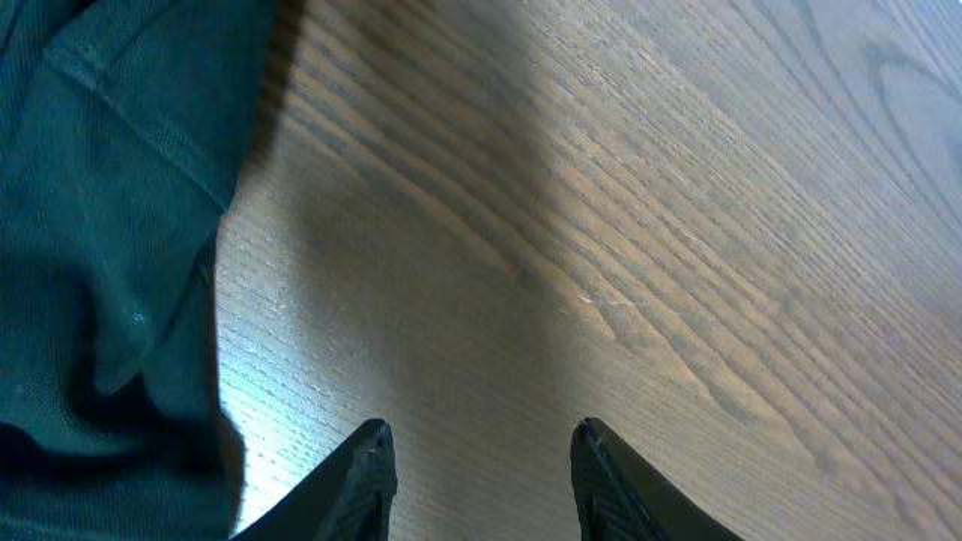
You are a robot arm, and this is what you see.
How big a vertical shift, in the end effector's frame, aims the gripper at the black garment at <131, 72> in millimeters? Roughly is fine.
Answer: up 63 millimetres
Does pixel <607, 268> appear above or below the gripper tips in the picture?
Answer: above
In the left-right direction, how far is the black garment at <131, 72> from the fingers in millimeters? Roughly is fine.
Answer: left 91 millimetres
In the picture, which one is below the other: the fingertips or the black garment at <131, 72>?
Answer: the fingertips
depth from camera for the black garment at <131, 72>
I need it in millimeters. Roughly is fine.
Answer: 125 millimetres
